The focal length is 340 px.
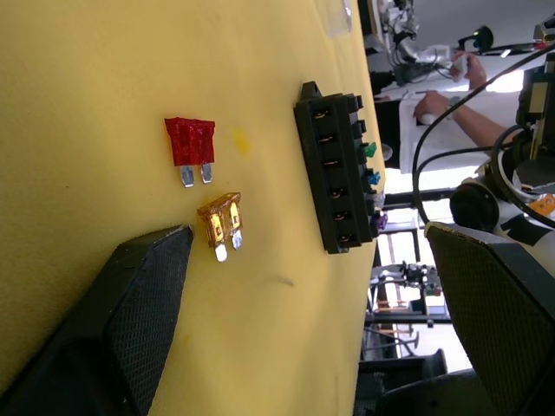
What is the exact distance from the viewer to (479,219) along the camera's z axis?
1.280ft

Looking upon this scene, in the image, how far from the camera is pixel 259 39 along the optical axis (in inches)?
6.50

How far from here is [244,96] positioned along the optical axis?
0.145 meters

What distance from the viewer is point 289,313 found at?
0.155 metres

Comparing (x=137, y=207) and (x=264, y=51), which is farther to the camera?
(x=264, y=51)

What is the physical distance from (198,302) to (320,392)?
0.115 meters

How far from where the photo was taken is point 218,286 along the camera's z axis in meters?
0.108

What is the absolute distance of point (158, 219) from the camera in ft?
0.297

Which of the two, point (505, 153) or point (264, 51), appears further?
point (505, 153)

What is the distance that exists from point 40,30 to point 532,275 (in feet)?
0.349

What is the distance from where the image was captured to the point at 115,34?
8.4 cm

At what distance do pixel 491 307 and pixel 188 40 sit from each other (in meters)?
0.112

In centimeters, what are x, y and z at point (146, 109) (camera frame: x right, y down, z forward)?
(-3.4, -2.6, 9.1)

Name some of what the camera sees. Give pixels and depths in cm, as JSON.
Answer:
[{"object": "yellow fuse", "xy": [221, 223], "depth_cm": 11.0}, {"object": "red fuse", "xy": [191, 145], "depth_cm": 10.1}]

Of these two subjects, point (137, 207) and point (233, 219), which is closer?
point (137, 207)

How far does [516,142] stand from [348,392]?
0.267 metres

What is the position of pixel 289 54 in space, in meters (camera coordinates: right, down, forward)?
(0.009, -0.093, 0.207)

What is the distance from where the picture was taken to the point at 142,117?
89 millimetres
